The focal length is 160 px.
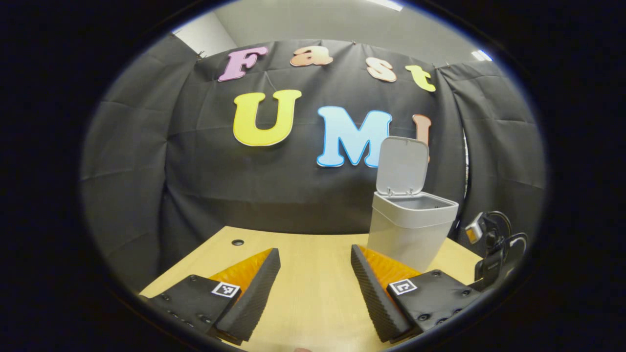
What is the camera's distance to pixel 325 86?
2.010 ft

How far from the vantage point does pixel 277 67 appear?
594mm

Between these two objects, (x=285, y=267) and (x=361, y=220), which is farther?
(x=361, y=220)

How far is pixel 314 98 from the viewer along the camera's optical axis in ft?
2.032

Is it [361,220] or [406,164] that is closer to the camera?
[406,164]

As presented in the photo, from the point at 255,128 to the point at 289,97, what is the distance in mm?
226

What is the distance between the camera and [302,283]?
0.374m

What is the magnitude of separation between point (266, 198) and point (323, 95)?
1.952ft

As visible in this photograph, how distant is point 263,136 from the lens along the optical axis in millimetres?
630

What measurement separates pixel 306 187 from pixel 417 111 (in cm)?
74.6

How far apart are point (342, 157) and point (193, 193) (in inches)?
30.74

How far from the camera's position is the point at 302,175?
2.147 feet

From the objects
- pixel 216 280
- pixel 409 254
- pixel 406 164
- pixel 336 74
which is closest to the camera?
pixel 216 280

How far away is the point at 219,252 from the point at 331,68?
1.088 metres

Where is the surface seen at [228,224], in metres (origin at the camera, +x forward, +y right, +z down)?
(0.680, -0.430, 0.254)

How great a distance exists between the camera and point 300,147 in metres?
0.642

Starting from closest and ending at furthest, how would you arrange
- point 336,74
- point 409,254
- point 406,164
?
point 409,254 → point 406,164 → point 336,74

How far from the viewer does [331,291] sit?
0.337 m

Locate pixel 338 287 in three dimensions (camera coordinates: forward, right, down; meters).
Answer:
(0.356, 0.074, 0.358)

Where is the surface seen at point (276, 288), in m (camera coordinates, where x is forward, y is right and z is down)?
(0.342, -0.108, 0.358)

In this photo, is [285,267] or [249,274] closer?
[249,274]

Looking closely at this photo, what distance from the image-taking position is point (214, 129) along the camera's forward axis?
0.621 meters

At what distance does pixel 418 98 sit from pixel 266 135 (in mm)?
854
